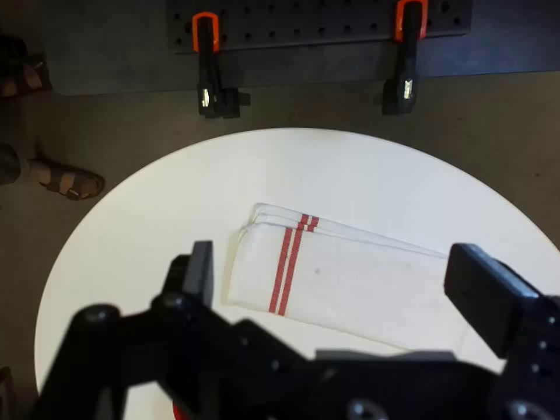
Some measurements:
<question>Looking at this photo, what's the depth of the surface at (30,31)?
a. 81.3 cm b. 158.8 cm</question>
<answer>b. 158.8 cm</answer>
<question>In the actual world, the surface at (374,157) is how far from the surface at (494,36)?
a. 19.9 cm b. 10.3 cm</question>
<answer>a. 19.9 cm</answer>
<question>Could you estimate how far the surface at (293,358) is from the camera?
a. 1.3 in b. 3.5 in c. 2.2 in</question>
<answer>b. 3.5 in</answer>
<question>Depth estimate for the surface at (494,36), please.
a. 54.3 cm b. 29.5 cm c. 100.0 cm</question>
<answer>a. 54.3 cm</answer>
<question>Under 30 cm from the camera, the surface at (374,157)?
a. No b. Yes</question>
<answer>a. No</answer>
